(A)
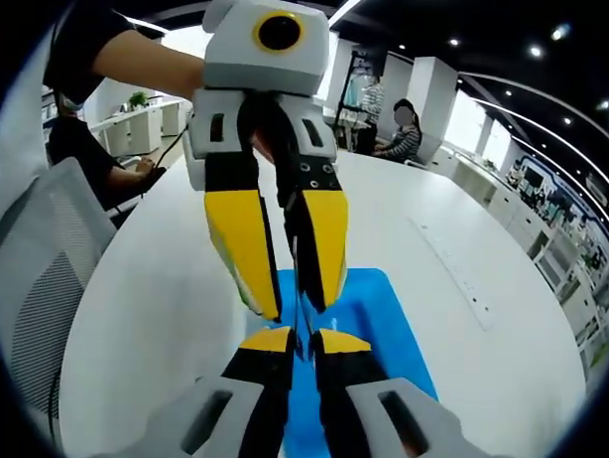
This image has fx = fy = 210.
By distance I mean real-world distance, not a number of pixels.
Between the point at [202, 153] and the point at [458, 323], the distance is 34 centimetres.
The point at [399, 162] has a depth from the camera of 183 centimetres.
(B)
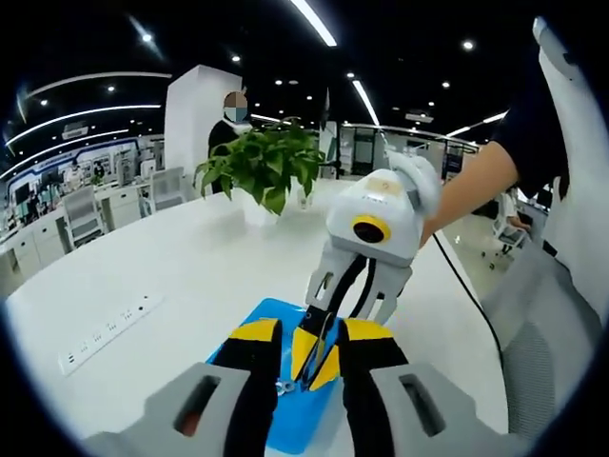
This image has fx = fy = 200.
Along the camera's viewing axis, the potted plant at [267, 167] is 50 centimetres out.
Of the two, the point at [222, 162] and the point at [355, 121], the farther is the point at [355, 121].
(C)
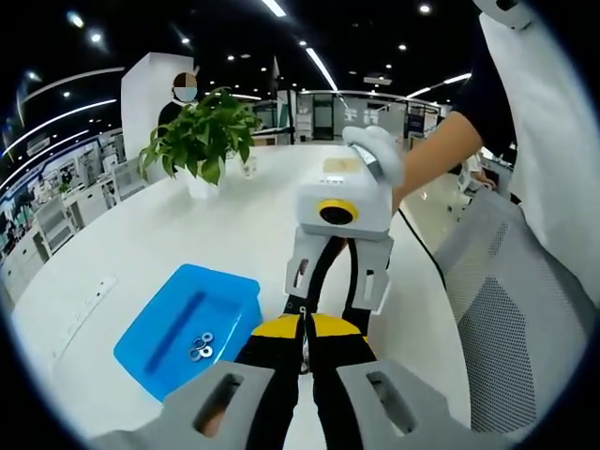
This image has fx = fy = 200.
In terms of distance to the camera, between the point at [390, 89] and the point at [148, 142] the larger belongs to the point at [390, 89].
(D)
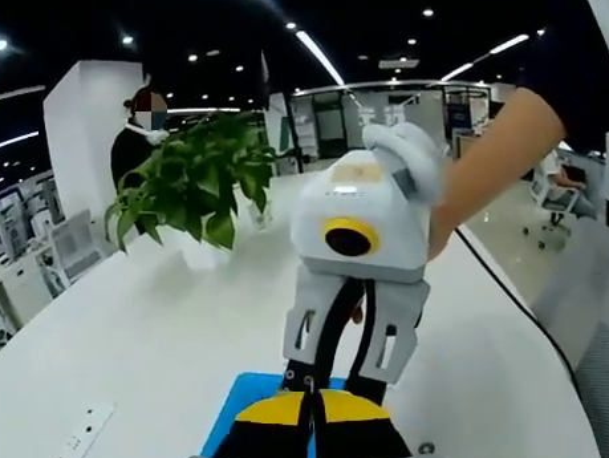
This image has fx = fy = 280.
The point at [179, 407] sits 26 centimetres from the camera.
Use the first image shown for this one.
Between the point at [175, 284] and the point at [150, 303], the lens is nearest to the point at [150, 303].
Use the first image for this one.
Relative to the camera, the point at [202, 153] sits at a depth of 8 centimetres.
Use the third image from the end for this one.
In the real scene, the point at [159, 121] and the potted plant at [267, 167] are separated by 561 centimetres, point to point.
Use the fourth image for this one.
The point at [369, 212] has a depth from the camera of 12 centimetres.
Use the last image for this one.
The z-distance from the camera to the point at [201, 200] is 50 centimetres.
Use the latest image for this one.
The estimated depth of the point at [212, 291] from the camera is 52 centimetres.
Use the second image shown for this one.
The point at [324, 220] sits 70 centimetres from the camera.
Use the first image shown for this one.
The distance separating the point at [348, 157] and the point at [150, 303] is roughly 72 centimetres.
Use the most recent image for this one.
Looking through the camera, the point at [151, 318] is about 45 centimetres away.
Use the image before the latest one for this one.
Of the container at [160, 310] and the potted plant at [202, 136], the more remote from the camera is the potted plant.
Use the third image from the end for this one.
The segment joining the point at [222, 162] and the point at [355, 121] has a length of 573 centimetres.
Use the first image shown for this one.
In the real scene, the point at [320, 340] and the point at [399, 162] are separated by 209 centimetres, point to point.
